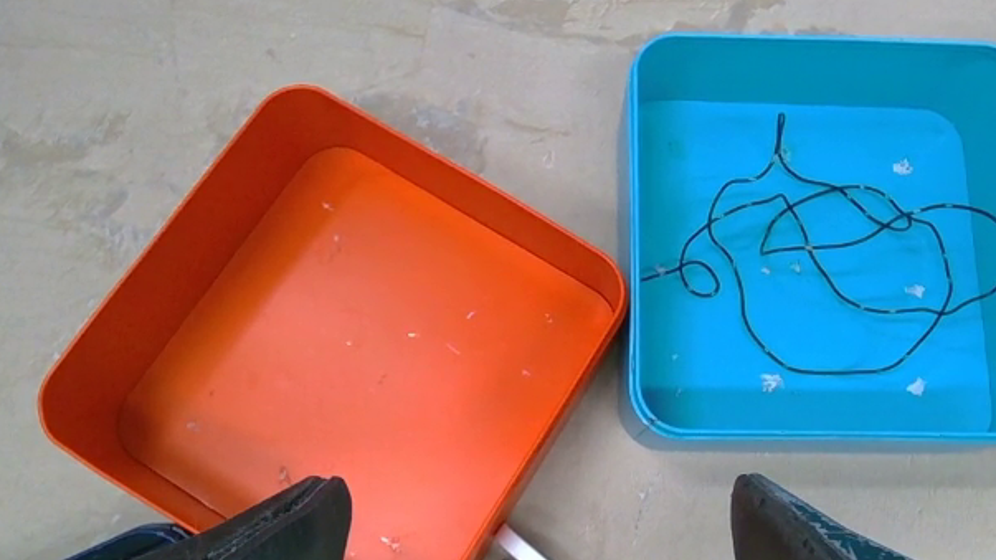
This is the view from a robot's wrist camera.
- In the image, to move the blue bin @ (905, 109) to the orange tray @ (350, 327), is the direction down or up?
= down
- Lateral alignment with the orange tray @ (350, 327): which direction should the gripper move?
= left
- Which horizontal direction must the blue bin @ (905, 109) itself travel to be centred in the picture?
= left
